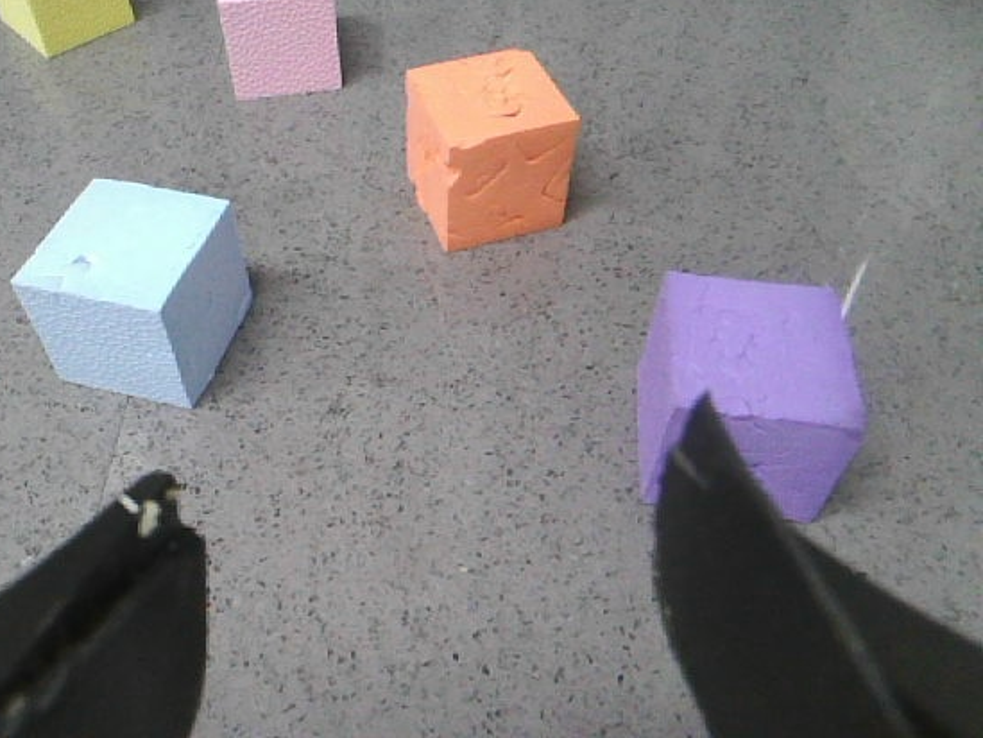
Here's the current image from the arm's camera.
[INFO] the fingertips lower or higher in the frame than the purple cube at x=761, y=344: Lower.
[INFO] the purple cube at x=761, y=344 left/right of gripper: Right.
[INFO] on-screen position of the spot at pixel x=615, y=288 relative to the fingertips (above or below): Above.
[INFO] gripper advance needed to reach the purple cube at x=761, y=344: 168 mm.
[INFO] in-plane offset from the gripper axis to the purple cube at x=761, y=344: Right: 113 mm / down: 49 mm.
